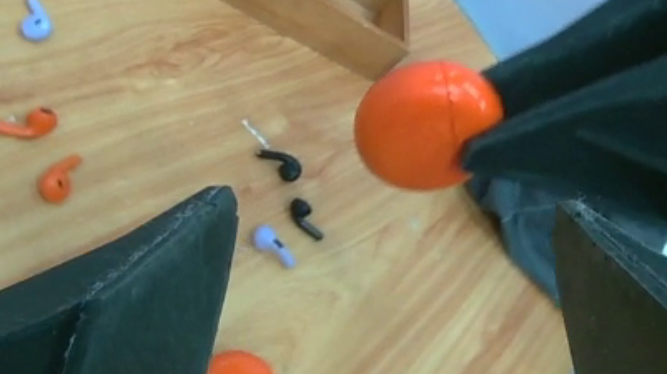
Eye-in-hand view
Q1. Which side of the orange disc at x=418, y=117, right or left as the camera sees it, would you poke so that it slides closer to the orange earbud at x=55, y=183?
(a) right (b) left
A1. (a)

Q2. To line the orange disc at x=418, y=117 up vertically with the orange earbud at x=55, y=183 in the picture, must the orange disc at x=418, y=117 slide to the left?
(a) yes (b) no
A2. (a)

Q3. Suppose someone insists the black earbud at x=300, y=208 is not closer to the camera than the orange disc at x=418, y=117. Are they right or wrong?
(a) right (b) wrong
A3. (a)

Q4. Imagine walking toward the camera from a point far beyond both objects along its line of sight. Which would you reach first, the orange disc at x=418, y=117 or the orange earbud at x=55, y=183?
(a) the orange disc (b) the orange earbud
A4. (b)

